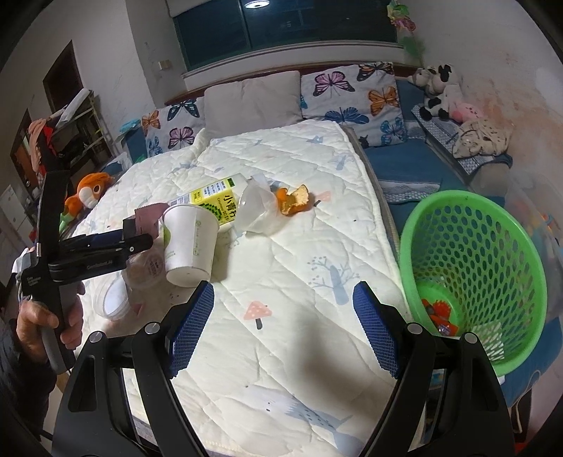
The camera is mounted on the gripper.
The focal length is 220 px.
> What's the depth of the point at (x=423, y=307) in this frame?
Maybe 165 mm.
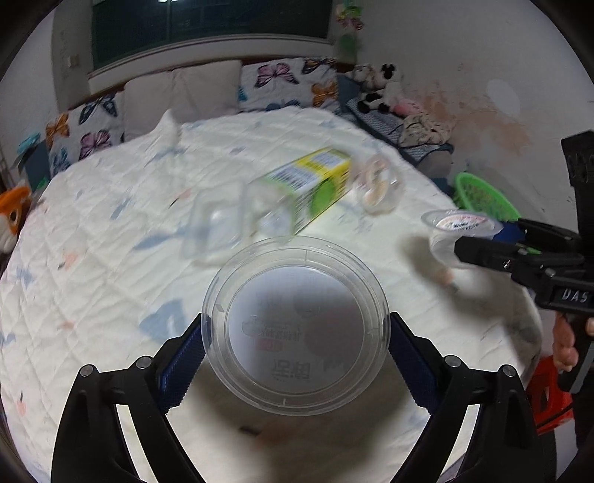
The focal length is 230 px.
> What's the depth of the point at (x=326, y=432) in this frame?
Maybe 114 mm.
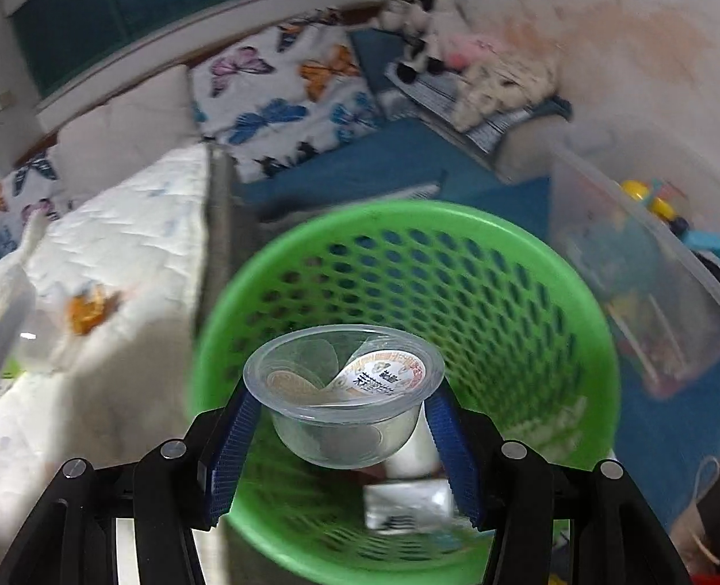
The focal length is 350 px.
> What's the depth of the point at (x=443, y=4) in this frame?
Maybe 818 mm.
